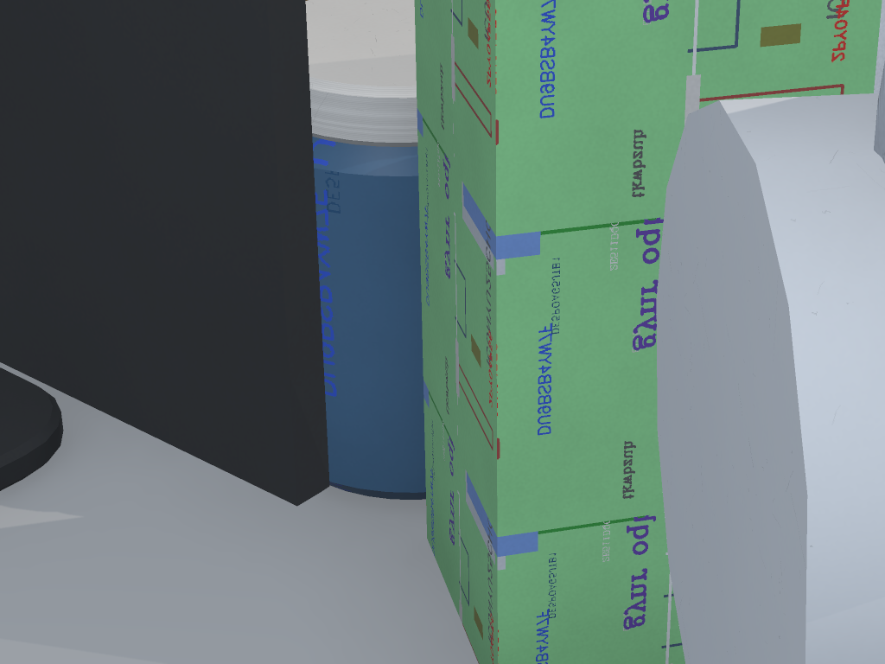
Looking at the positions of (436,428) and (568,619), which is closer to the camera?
(568,619)

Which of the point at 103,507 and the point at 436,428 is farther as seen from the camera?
the point at 103,507

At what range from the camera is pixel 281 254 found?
0.32 meters

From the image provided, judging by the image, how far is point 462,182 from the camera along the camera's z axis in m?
0.40

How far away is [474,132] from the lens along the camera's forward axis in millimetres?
386

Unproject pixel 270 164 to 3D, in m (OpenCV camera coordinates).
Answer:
(-0.027, -0.026, 0.309)

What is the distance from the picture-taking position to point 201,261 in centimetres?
32.9

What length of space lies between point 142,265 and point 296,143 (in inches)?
1.81

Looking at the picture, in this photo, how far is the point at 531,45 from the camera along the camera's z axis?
363mm

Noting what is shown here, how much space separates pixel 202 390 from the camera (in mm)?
343

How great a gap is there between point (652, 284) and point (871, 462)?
0.15 meters

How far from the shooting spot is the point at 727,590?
0.952 ft

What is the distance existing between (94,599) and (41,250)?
13.8 cm

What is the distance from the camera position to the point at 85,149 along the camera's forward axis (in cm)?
34.0

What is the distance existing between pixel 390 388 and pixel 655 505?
3.68 inches

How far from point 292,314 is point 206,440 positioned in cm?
3.8

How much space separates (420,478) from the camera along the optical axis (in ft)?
1.64

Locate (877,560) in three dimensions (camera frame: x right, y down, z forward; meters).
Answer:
(0.053, 0.028, 0.242)

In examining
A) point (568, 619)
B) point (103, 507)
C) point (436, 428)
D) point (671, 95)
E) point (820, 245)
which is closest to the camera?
point (820, 245)

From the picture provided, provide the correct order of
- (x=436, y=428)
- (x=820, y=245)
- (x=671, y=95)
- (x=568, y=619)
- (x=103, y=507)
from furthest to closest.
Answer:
(x=103, y=507), (x=436, y=428), (x=568, y=619), (x=671, y=95), (x=820, y=245)

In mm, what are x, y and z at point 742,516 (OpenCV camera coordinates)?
(42, 26, 277)

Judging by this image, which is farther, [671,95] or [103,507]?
[103,507]

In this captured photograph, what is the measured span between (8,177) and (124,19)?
0.05 m
